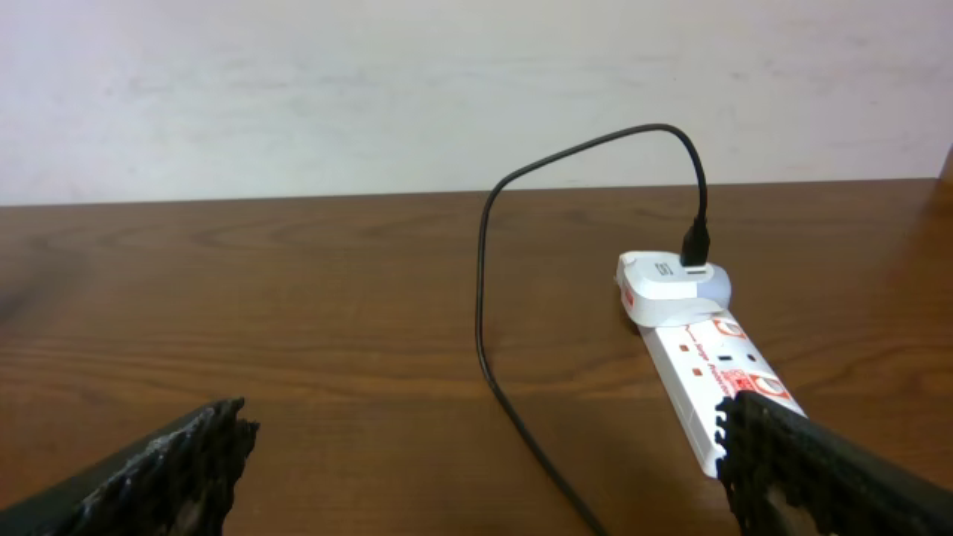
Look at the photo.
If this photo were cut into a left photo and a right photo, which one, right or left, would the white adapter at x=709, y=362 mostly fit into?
right
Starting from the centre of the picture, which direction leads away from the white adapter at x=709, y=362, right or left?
left
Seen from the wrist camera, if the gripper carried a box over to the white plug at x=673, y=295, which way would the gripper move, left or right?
right
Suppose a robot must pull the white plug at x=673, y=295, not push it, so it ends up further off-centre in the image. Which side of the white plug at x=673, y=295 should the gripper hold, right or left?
right
